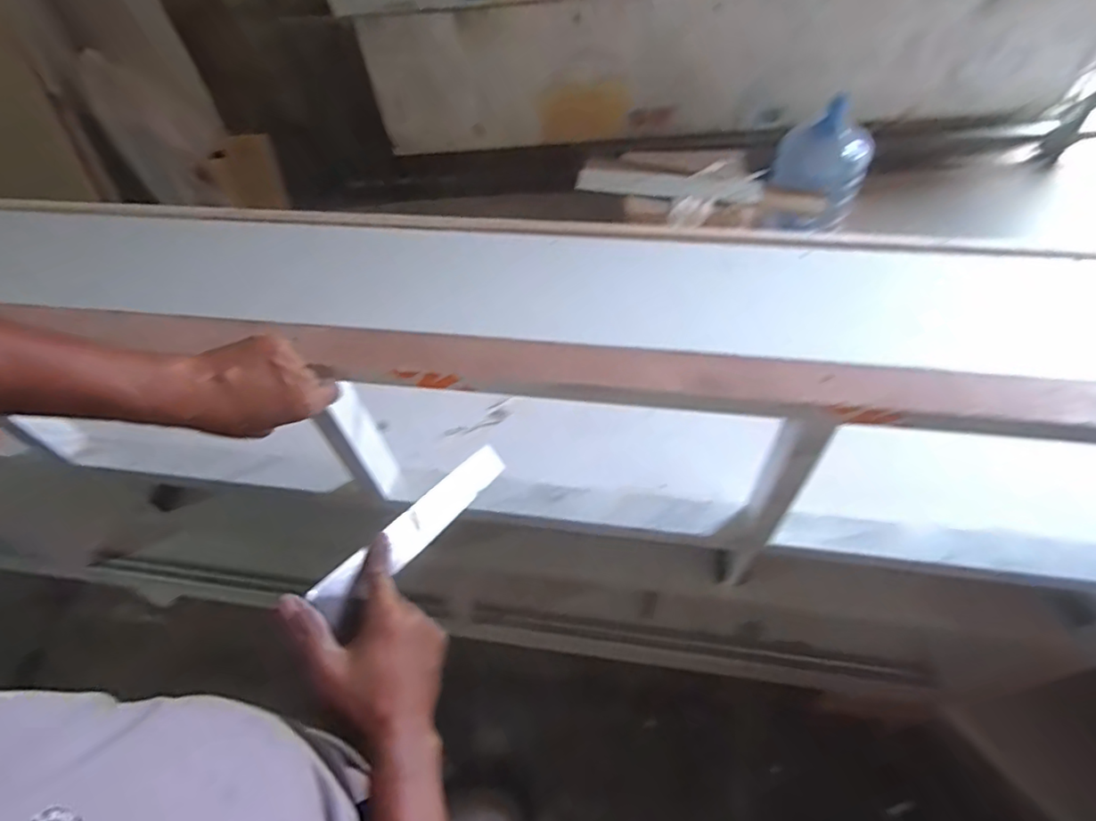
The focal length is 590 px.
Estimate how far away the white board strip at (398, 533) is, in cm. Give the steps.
Opposite edges: (323, 615), (491, 447)
Physical size ~ 24.5 cm
Apparent size = sqrt((491 - 323)**2 + (615 - 447)**2) = 238 px
Depth = focal length * physical size / apparent size = 590 * 24.5 / 238 = 60.7 cm
